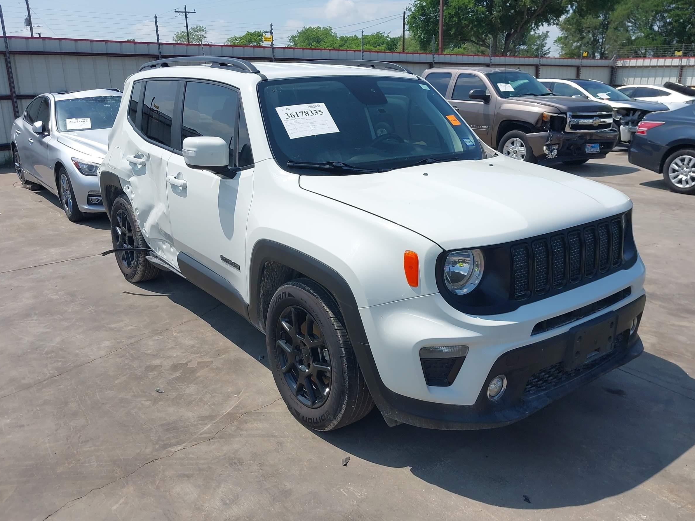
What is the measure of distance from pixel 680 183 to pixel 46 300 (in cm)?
904

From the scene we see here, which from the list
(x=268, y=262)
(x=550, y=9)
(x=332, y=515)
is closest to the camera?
(x=332, y=515)

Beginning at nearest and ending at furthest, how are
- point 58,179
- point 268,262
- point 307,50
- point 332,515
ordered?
1. point 332,515
2. point 268,262
3. point 58,179
4. point 307,50

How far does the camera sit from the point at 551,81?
602 inches

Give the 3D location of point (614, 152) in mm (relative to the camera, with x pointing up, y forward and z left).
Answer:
(2668, 14824, -6564)

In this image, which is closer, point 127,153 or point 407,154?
point 407,154

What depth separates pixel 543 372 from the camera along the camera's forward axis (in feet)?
9.67

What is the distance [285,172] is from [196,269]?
1270 mm

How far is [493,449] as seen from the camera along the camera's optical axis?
323 cm

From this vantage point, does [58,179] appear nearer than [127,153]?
No

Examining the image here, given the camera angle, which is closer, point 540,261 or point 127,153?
point 540,261

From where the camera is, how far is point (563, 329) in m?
2.87

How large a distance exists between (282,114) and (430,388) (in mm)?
1885

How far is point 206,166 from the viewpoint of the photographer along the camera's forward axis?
142 inches

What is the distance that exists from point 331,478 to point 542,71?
2603 cm

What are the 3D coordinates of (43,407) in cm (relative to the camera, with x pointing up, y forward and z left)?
(-91, 375, 187)

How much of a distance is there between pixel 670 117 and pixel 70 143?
354 inches

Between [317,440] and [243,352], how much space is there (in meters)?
1.26

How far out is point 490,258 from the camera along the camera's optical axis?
2748 millimetres

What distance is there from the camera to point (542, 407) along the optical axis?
9.32 ft

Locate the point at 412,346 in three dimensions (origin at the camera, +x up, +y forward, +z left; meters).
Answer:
(-0.38, 2.68, -0.29)

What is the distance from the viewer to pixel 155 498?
2.91 meters

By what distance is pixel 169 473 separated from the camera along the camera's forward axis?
3.09 m
